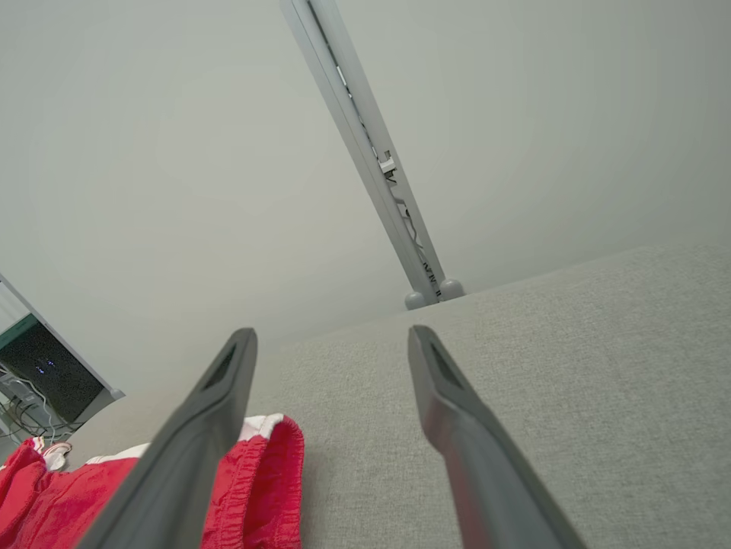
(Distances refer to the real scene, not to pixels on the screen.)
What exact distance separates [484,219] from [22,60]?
0.896 m

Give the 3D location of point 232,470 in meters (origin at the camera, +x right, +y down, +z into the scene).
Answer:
(-0.087, 0.129, 0.238)

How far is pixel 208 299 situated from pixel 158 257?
0.144 meters

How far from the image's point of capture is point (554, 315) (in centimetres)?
34.4

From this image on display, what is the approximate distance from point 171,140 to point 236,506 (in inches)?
25.65

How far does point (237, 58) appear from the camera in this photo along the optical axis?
1.905 ft

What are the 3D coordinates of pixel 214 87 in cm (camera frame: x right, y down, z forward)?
(-25.5, -31.6, 60.5)

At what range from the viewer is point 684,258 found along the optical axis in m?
0.349

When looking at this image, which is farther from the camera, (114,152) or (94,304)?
(94,304)

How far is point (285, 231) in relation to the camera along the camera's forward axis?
2.357ft

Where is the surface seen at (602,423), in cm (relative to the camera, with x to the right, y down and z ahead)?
(14.1, 8.9, 23.5)

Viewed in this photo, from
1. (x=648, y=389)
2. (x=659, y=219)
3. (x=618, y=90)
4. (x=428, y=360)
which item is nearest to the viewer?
(x=428, y=360)

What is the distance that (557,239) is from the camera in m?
0.659

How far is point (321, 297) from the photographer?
2.564 feet

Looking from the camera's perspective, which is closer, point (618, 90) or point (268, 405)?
point (268, 405)

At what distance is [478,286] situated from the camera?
28.53 inches

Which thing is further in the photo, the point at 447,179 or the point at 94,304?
the point at 94,304

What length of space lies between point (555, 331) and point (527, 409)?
89mm

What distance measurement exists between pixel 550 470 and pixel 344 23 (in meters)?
0.596

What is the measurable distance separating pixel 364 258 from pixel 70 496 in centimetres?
54.6

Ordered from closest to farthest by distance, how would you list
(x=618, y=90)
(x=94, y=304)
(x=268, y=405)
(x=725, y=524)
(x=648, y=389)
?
(x=725, y=524) → (x=648, y=389) → (x=268, y=405) → (x=618, y=90) → (x=94, y=304)

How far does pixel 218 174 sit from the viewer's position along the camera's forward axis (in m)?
0.679

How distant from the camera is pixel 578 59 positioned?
1.733 ft
